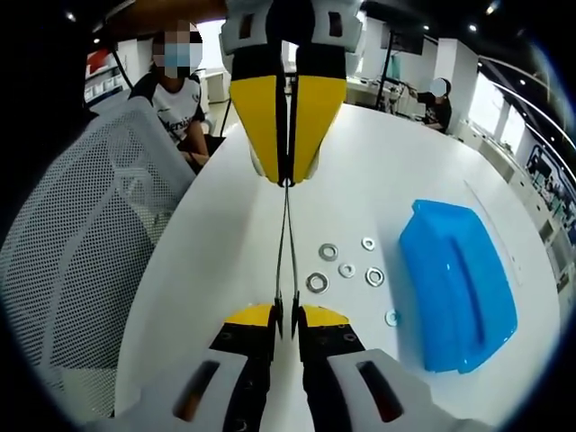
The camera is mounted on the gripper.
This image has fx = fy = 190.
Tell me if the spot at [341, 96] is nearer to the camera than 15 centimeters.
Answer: yes
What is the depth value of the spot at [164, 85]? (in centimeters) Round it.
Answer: roughly 47 centimeters
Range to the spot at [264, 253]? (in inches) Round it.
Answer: roughly 7 inches
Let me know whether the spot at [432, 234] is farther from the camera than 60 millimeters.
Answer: yes
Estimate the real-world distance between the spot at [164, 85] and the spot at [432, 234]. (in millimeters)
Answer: roughly 876 millimeters
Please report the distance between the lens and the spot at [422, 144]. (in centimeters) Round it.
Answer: roughly 43 centimeters
